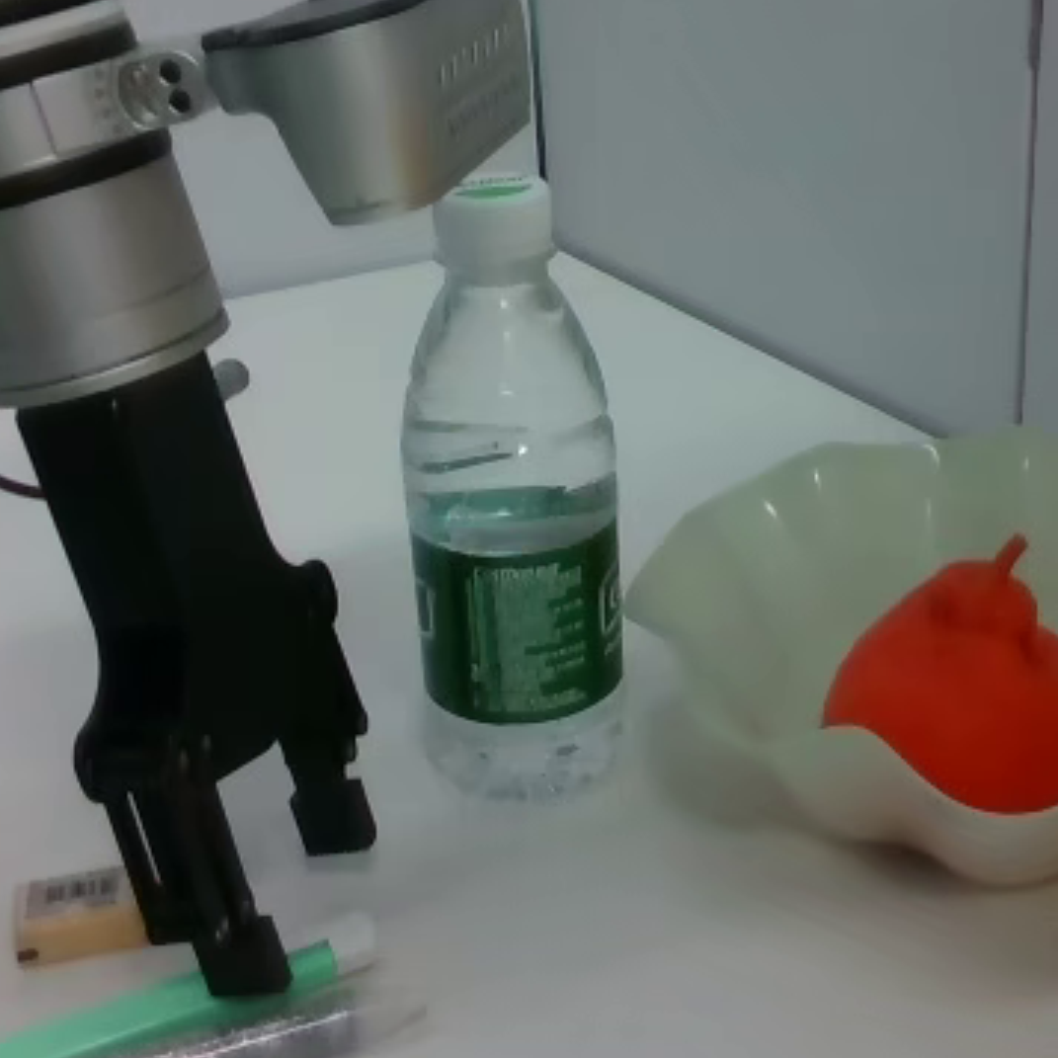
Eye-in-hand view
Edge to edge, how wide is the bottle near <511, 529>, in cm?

About 5.9 centimeters across.

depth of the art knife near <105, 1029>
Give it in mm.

Approximately 427 millimeters.

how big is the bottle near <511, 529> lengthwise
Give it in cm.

Roughly 17.9 centimeters.

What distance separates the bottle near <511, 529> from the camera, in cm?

48.8 centimeters.

